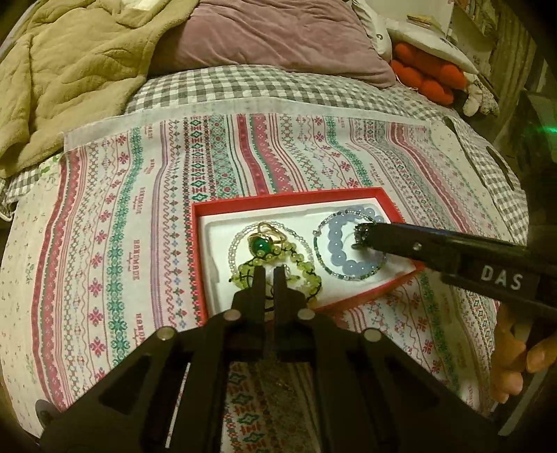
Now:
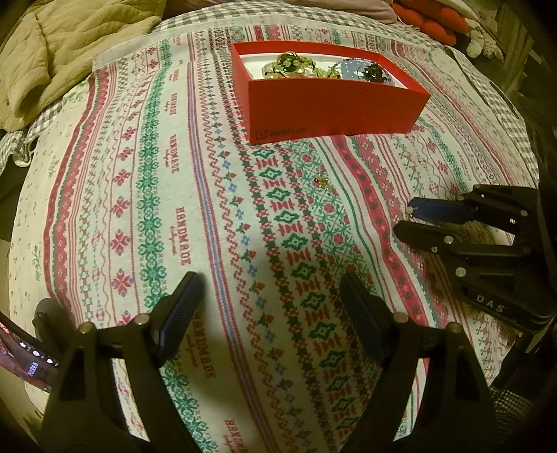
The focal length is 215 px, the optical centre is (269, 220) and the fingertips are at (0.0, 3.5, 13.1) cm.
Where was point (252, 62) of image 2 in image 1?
[219, 227]
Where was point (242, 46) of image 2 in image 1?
[207, 205]
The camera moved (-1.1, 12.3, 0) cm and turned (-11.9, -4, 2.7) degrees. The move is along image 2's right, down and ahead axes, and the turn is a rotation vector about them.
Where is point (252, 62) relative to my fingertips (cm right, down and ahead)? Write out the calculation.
Match in image 1: (219, 227)
Lens distortion: too large to triangulate
Depth by eye: about 16.3 cm
Right of the camera: about -1.7 cm
Down from the camera: about -15.0 cm
Offset = (right, down, depth) - fingertips = (-1.7, -15.0, 16.3) - (0.0, 3.5, 13.1) = (-1.7, -18.5, 3.2) cm
Between the fingers? no
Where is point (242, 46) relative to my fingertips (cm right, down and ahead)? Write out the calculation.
Match in image 1: (207, 205)
Lens distortion: too large to triangulate
Depth by eye: about 15.2 cm
Right of the camera: about -2.6 cm
Down from the camera: about -16.4 cm
Offset = (right, down, depth) - fingertips = (-2.6, -16.4, 15.2) - (0.0, 3.5, 13.1) = (-2.6, -19.9, 2.1) cm
Between the fingers? no
